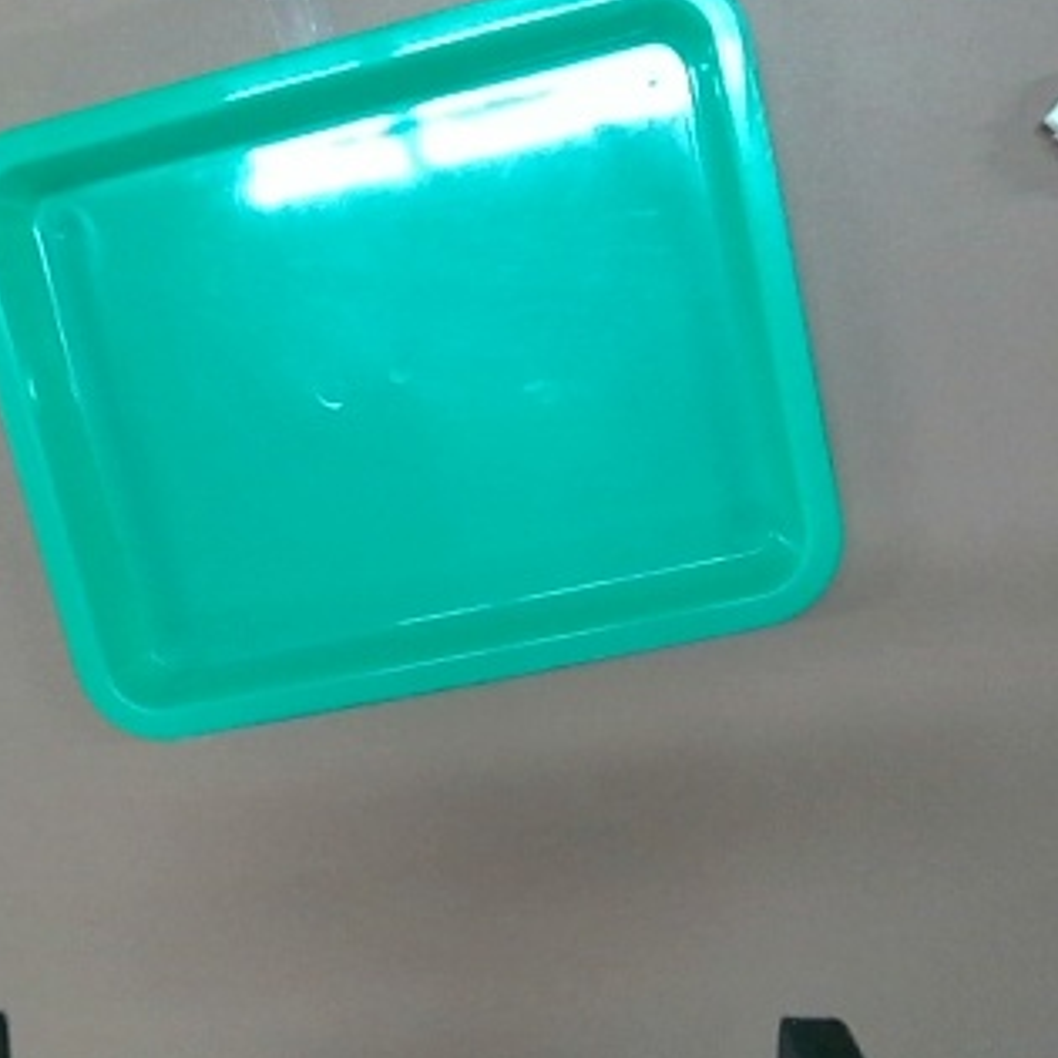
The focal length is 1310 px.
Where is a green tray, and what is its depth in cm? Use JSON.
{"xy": [408, 340], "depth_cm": 56.0}
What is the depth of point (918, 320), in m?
0.54
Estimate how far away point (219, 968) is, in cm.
64.4
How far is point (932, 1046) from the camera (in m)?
0.61
